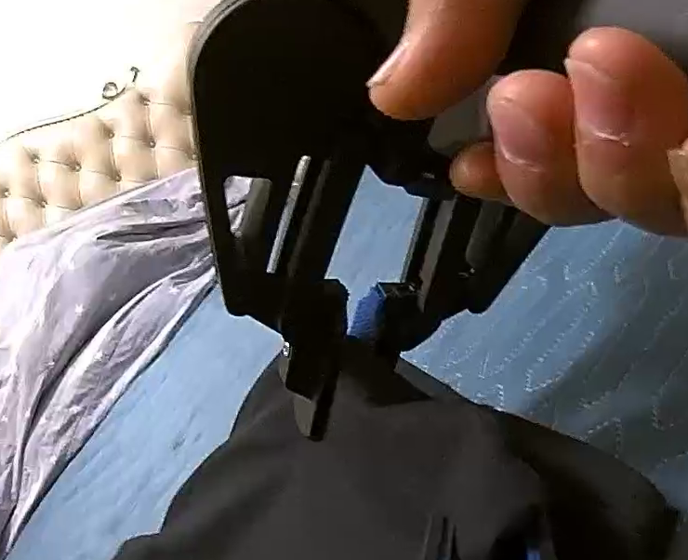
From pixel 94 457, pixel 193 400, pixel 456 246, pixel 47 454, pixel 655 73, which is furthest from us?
pixel 47 454

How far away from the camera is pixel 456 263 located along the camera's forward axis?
0.189m

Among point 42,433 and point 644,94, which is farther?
point 42,433

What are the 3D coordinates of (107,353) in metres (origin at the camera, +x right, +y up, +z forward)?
(-0.594, -0.150, 1.332)

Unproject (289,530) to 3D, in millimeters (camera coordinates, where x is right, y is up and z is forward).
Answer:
(-23, -87, 191)

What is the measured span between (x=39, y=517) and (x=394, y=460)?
1.225 metres

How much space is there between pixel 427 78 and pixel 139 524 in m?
0.418

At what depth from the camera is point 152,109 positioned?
6.385ft

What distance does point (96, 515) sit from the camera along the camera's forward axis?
1.874 ft

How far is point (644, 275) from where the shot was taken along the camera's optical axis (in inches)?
7.59

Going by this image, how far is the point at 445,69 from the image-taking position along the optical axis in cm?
10.2

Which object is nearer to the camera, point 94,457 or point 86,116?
point 94,457

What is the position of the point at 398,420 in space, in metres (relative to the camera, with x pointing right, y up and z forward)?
(0.016, -0.043, 0.174)

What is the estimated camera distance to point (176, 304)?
54.56 inches

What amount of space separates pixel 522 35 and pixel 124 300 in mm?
1424

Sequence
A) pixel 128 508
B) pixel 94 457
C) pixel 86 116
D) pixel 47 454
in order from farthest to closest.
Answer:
pixel 86 116 → pixel 47 454 → pixel 94 457 → pixel 128 508

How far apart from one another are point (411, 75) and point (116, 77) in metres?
2.202

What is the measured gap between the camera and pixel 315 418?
7.74 inches

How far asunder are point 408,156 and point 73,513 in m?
0.769

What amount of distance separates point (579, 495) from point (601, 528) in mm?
10

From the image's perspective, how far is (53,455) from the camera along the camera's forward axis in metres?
1.285

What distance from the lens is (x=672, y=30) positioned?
0.070 m

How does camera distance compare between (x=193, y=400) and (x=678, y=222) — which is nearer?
(x=678, y=222)
